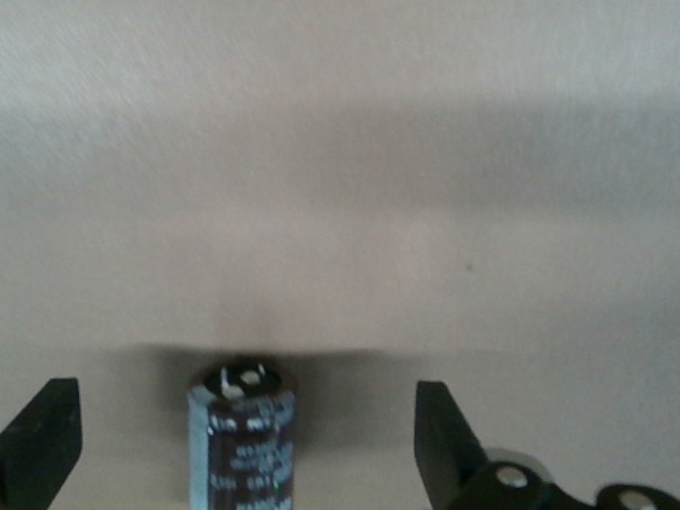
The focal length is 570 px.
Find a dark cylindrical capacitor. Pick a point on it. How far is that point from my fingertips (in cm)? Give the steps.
Where the fingertips would meet: at (247, 411), depth ≈ 16.4 cm
Dark cylindrical capacitor: at (244, 447), depth ≈ 14.5 cm
Forward = object depth - fingertip depth = 14.5 - 16.4 = -1.9 cm
Right of the fingertips ≈ 0.0 cm
Down from the fingertips ≈ 0.2 cm
Straight-line distance = sqrt(forward^2 + right^2 + down^2) = sqrt((-1.9)^2 + 0.0^2 + 0.2^2) = 1.9 cm
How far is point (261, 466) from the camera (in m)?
0.147
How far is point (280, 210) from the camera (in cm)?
16.5
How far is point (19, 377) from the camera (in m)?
0.179
